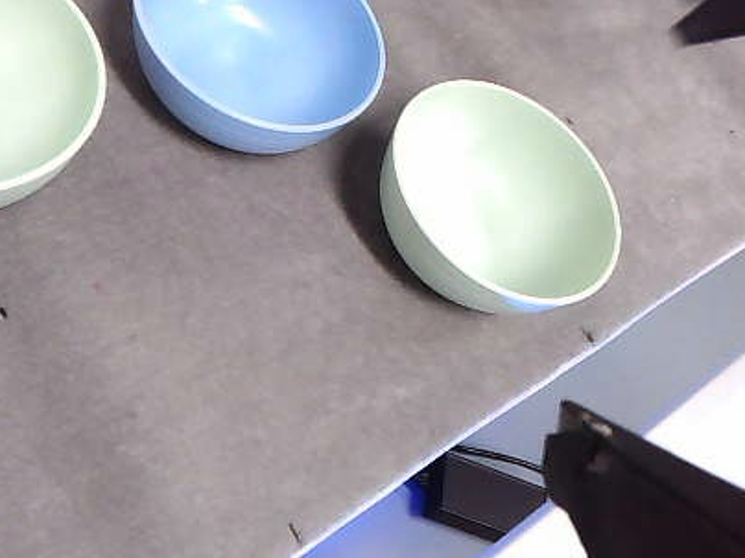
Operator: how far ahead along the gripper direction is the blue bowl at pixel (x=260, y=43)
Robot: around 0.388 m
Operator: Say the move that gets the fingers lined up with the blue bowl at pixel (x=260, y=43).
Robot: left: 0.006 m / up: 0.022 m
